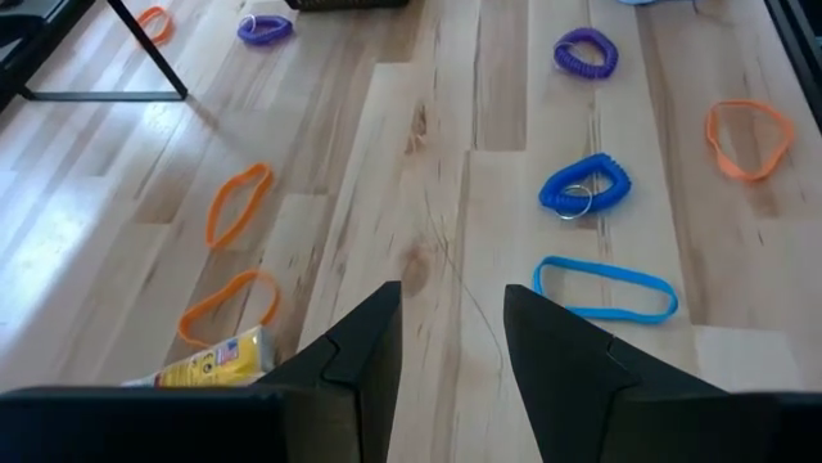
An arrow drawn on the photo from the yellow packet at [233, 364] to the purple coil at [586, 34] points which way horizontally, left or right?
Right

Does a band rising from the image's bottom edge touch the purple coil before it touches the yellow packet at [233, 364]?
No

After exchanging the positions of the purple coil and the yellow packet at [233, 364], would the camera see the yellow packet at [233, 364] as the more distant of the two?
Yes

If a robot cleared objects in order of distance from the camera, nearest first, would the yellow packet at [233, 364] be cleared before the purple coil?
Yes

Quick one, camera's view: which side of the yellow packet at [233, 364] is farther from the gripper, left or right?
Left

